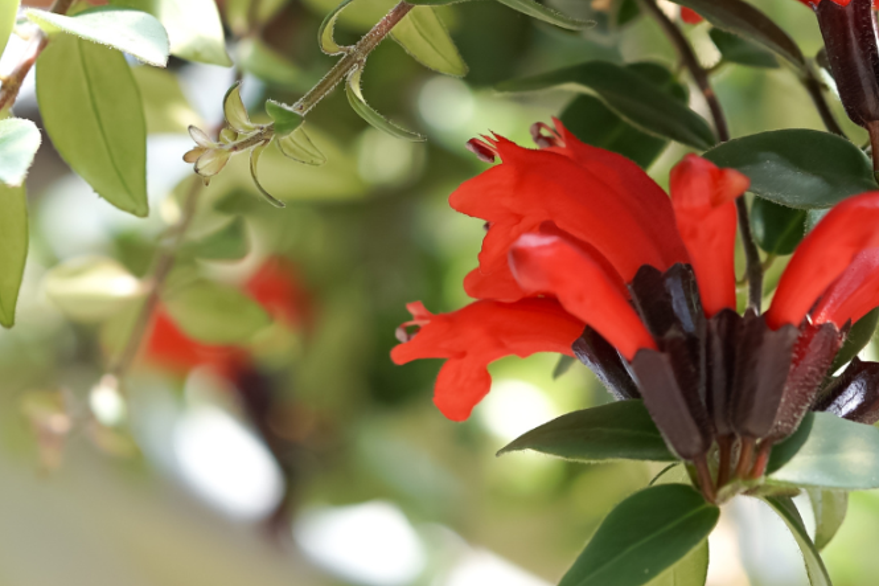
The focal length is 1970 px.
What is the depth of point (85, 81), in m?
0.32
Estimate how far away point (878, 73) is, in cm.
28.7
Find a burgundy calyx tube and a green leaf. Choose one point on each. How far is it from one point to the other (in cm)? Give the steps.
Burgundy calyx tube: at (855, 57), depth ≈ 28.7 cm
Green leaf: at (623, 98), depth ≈ 31.6 cm
Offset in the image plane ≈ 3.5 cm
Depth offset = 31.6 - 28.7 = 2.9 cm
Total distance = √(offset in the image plane² + depth offset²) = √(3.5² + 2.9²) = 4.5 cm
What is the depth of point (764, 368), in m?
0.27
